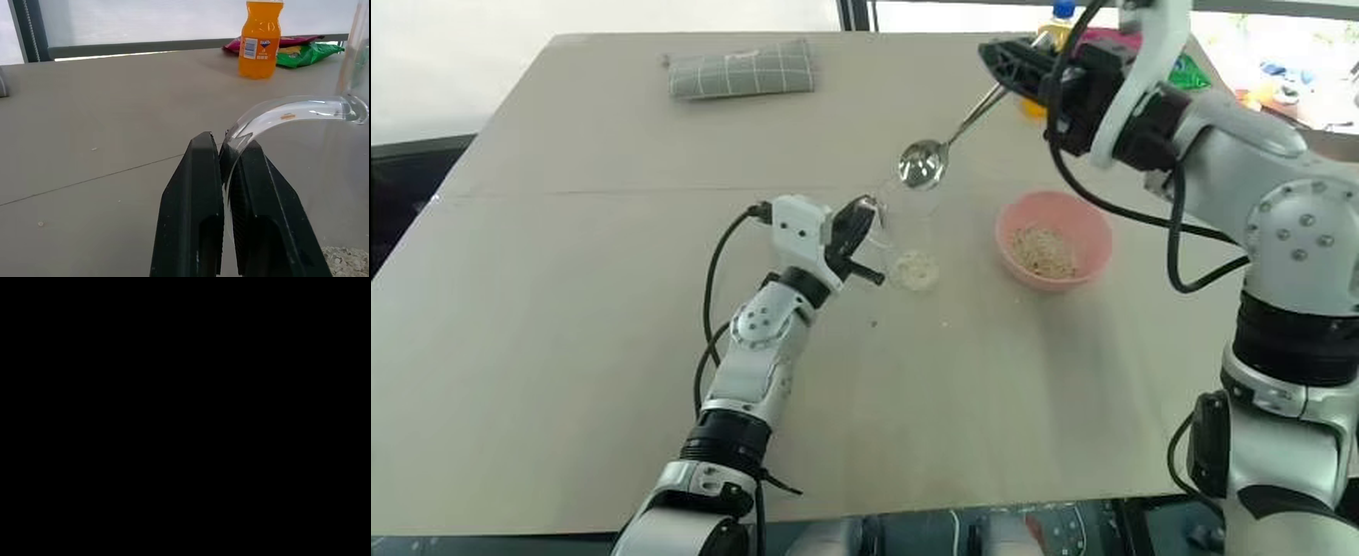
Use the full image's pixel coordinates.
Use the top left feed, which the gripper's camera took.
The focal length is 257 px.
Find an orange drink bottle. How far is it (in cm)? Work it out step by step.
Position in the image: (260, 26)
Opposite edges: (246, 21), (279, 27)
Span in the image = √((279 - 246)² + (27 - 21)²) = 34 px
Physical span ≈ 5.3 cm
Distance from the camera = focal length · physical span / span in the image = 257 · 5.3 / 34 = 40.1 cm
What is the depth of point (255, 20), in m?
0.400
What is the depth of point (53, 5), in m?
0.578
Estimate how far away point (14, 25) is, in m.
0.574
